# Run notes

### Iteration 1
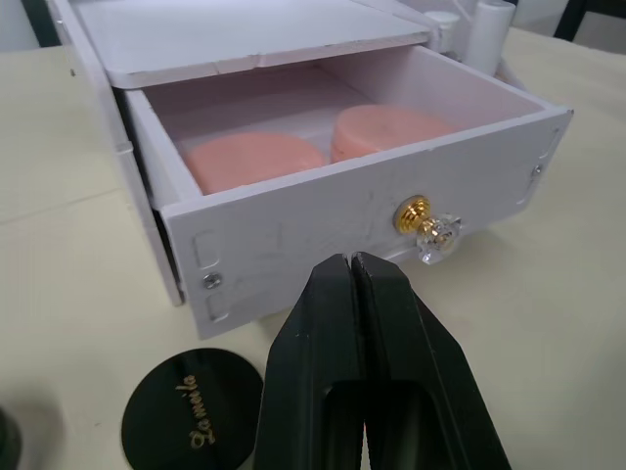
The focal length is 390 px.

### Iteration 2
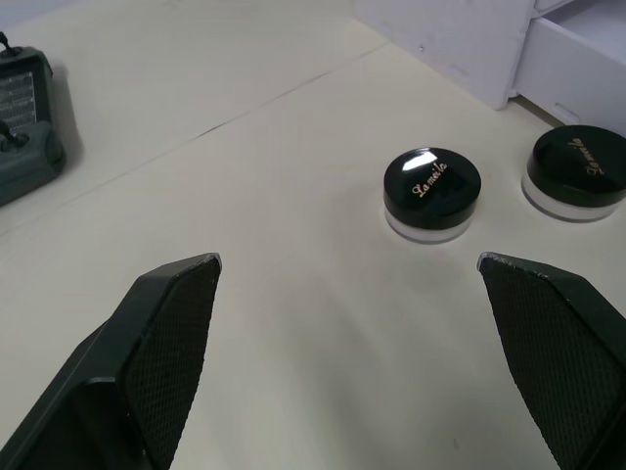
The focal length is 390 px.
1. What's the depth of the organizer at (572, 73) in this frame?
Roughly 22.4 cm.
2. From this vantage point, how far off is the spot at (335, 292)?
Roughly 21.0 cm.
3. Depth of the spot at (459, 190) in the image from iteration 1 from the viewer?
Roughly 13.8 cm.
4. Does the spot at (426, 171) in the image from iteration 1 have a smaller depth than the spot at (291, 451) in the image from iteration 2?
Yes.
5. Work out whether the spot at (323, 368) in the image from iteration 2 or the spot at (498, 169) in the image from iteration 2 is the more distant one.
The spot at (498, 169) in the image from iteration 2.
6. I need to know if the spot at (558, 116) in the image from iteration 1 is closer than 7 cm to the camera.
No.
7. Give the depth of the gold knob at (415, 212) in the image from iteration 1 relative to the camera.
Roughly 12.7 cm.
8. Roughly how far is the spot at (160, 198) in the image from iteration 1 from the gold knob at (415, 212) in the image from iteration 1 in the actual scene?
Roughly 8.9 cm.
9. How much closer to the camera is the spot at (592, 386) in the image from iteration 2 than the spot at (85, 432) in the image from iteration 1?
9.9 cm.
